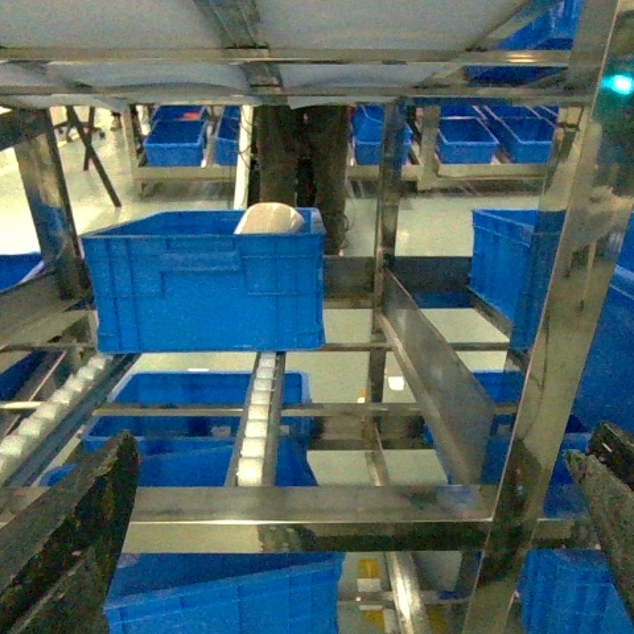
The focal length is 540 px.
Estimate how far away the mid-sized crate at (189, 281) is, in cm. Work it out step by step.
Actual size ≈ 30.4 cm
Endpoints: (92, 283), (324, 280)
Apparent size = √((324 - 92)² + (283 - 280)²) = 232 px
Distance from the camera = focal length × actual size / apparent size = 540 × 30.4 / 232 = 70.8 cm
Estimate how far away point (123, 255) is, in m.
0.687
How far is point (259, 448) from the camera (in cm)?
53.0
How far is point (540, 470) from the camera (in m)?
0.398
